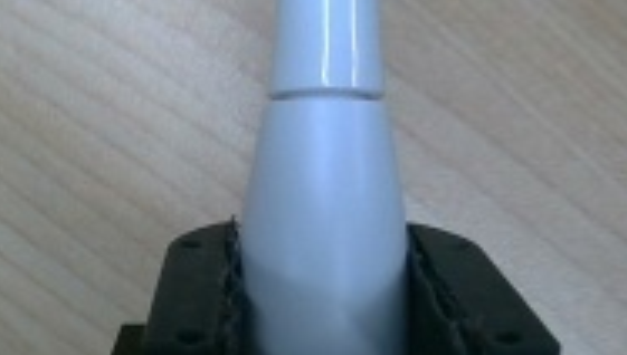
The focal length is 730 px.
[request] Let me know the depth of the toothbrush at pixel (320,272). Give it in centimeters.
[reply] 8.7 cm.
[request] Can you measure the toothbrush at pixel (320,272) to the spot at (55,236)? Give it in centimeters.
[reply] 6.0 cm.
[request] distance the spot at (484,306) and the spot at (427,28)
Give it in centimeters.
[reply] 6.5 cm.
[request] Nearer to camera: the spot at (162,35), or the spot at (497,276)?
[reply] The spot at (497,276).
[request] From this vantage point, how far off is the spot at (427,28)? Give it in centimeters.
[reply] 13.2 cm.
